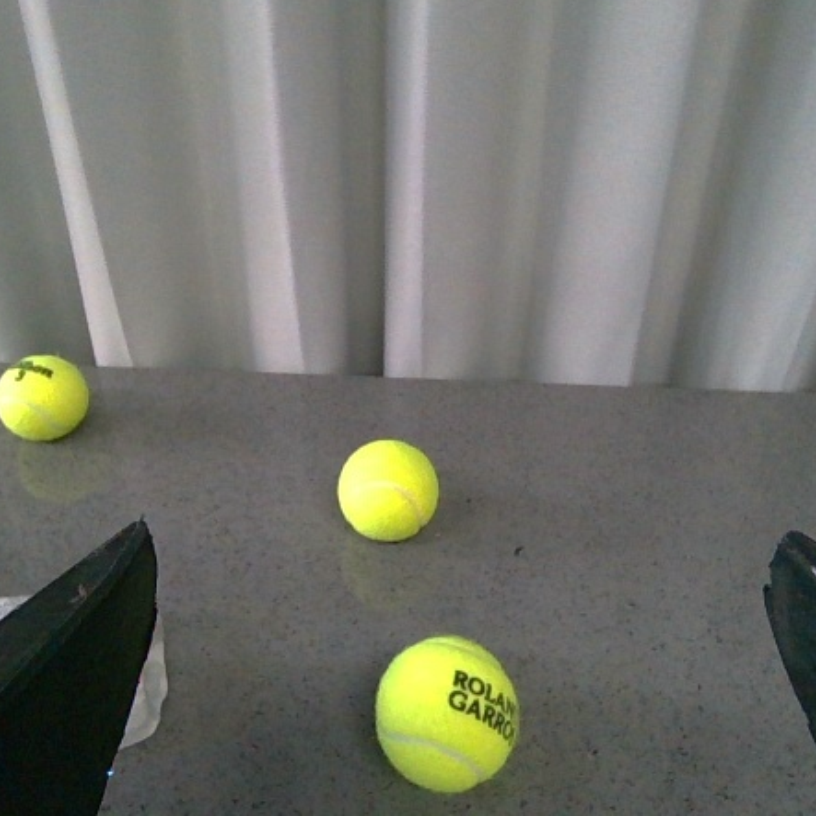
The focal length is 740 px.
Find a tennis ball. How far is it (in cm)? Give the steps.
Pixel: (448, 710)
Edges: (376, 713), (518, 713)
Size in the image = 518 - 376 = 142 px
Real size ~ 6.6 cm
Distance from the camera = focal length * real size / size in the image = 740 * 6.6 / 142 = 34.4 cm
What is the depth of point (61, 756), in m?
0.077
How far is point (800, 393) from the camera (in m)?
0.696
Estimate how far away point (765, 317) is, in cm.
66.6
